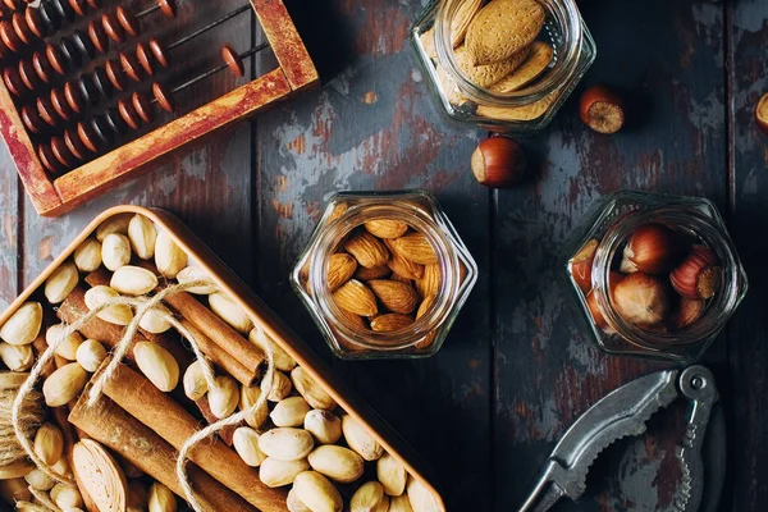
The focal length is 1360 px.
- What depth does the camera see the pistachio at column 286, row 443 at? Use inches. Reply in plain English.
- From the viewpoint of this photo, the pistachio at column 286, row 443 is 19.4 in away.
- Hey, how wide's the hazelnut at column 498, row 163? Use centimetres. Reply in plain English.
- The breadth of the hazelnut at column 498, row 163 is about 2.0 cm.
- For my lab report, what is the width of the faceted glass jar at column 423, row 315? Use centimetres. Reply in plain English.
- The faceted glass jar at column 423, row 315 measures 6.1 cm across.
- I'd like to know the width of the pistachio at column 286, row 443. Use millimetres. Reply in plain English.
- From the image, the width of the pistachio at column 286, row 443 is estimated at 12 mm.
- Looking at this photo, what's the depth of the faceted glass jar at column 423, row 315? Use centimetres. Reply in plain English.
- The faceted glass jar at column 423, row 315 is at a depth of 47.9 cm.
